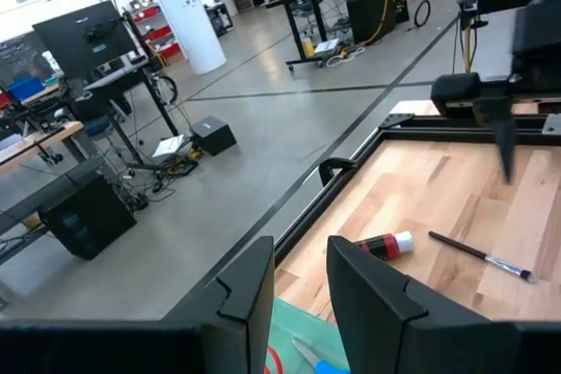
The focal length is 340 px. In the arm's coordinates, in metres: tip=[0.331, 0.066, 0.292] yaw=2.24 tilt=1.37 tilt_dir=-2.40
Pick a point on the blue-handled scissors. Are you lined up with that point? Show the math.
Blue-handled scissors: at (305, 351)
Where the gripper would land, going straight down: below the picture
Error right in the picture ≈ -0.076 m
Error up in the picture ≈ 0.156 m
Picture right, in the arm's axes = (cos(yaw), sin(yaw)) = (cos(2.24), sin(2.24)) = (-0.620, 0.784)
Picture up, in the arm's axes = (-sin(yaw), cos(yaw)) = (-0.784, -0.620)
Move = error right × picture right + error up × picture up = -0.076 × (-0.620, 0.784) + 0.156 × (-0.784, -0.620) = (-0.075, -0.156) m
Target = tip + move = (0.331, 0.066) + (-0.075, -0.156) = (0.256, -0.090) m
Distance to move = √((-0.075)² + (-0.156)²) = 0.173 m
Lined up (within 0.02 m)? 0.173 ≥ 0.02, so no
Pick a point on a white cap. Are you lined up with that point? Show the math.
White cap: at (403, 237)
Where the gripper would land, going straight down: below the picture
Error right in the picture ≈ 0.084 m
Error up in the picture ≈ 0.277 m
Picture right, in the arm's axes = (cos(yaw), sin(yaw)) = (cos(2.24), sin(2.24)) = (-0.620, 0.784)
Picture up, in the arm's axes = (-sin(yaw), cos(yaw)) = (-0.784, -0.620)
Move = error right × picture right + error up × picture up = 0.084 × (-0.620, 0.784) + 0.277 × (-0.784, -0.620) = (-0.269, -0.106) m
Target = tip + move = (0.331, 0.066) + (-0.269, -0.106) = (0.062, -0.040) m
Distance to move = √((-0.269)² + (-0.106)²) = 0.289 m
Lined up (within 0.02 m)? 0.289 ≥ 0.02, so no
